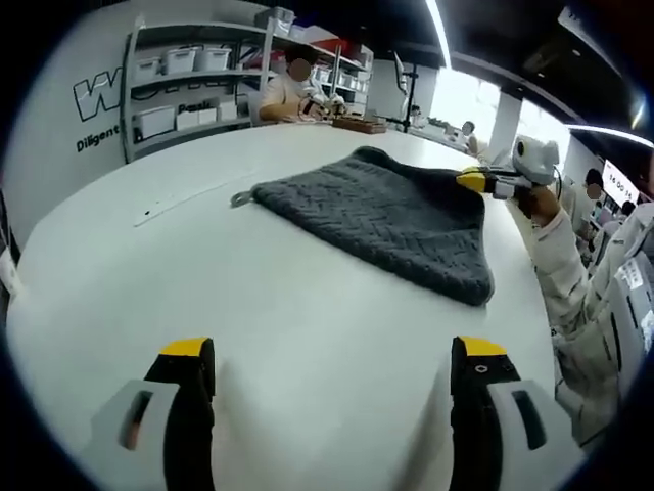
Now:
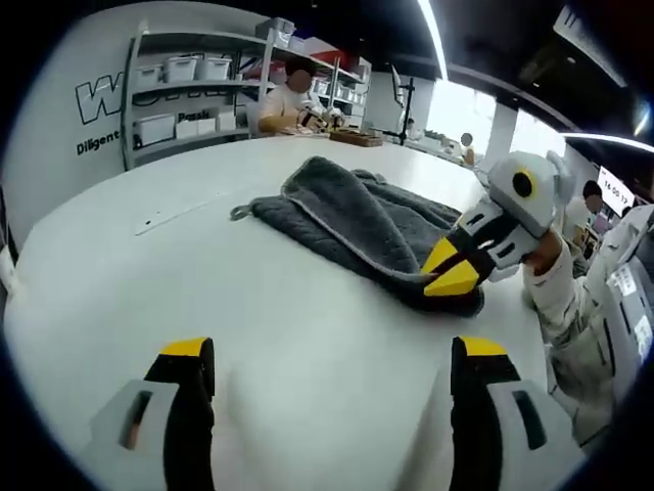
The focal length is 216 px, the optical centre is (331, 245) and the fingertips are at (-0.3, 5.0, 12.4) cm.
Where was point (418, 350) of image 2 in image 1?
[422, 337]
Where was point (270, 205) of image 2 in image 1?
[272, 189]
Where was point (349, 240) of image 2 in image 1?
[354, 225]
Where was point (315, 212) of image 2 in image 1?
[318, 196]
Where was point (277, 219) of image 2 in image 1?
[279, 204]
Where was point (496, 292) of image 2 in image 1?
[504, 280]
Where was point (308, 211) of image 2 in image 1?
[310, 195]
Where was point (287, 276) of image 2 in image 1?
[289, 263]
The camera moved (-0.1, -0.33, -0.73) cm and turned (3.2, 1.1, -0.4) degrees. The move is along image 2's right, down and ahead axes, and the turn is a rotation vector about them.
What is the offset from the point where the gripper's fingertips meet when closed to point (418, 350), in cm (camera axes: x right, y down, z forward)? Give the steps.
In image 1: (422, 337)
Lens distortion: too large to triangulate
Estimated depth ≈ 15.4 cm
Right of the camera ≈ 7.3 cm
Down from the camera ≈ 8.8 cm
Offset = (right, down, depth) - fingertips = (7.3, 8.8, 15.4) - (-0.3, 5.0, 12.4) = (7.6, 3.8, 3.0) cm
Would the fingertips close on that exact spot? no
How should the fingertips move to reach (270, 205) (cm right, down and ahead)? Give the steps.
In image 1: (272, 189)
Lens distortion: small
Corrected for the turn = (272, 189) rotated by (-3.2, -1.1, 0.4) degrees = (269, 201)
Disparity in y = 201 - 205 = -4 px, too small to triangulate
Estimated depth ≈ 30.2 cm
Right of the camera ≈ -8.9 cm
Down from the camera ≈ -5.8 cm
Offset = (right, down, depth) - fingertips = (-8.9, -5.8, 30.2) - (-0.3, 5.0, 12.4) = (-8.6, -10.8, 17.8) cm
Would the fingertips close on that exact spot? no
